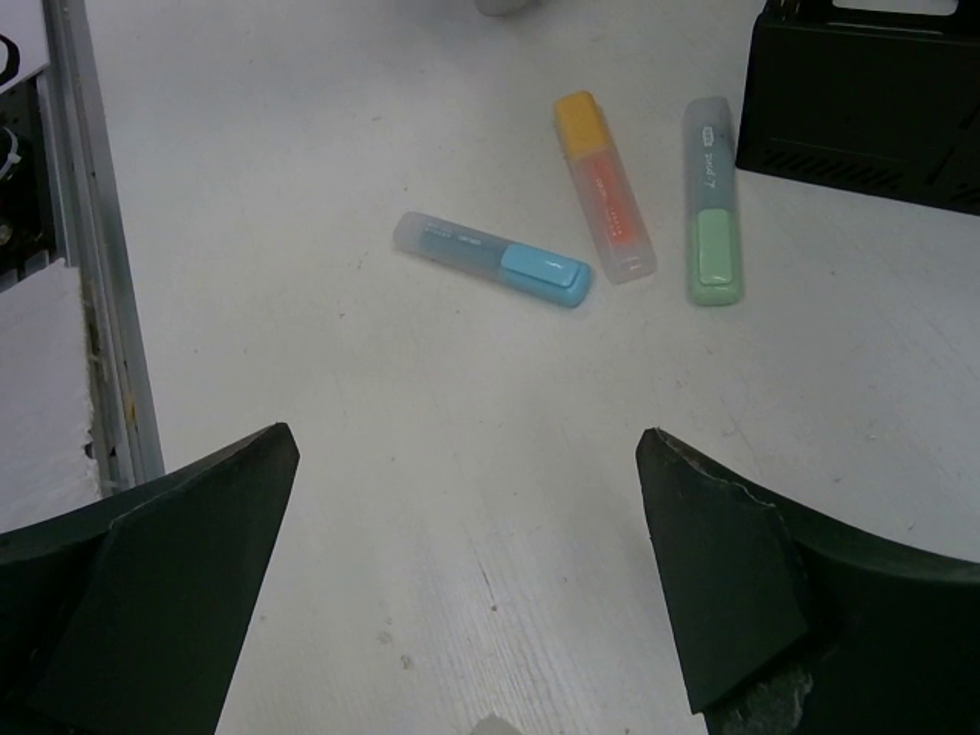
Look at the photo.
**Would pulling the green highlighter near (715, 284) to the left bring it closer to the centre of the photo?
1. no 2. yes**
2

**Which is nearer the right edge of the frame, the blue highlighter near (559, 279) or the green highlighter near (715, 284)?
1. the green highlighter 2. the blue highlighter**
1

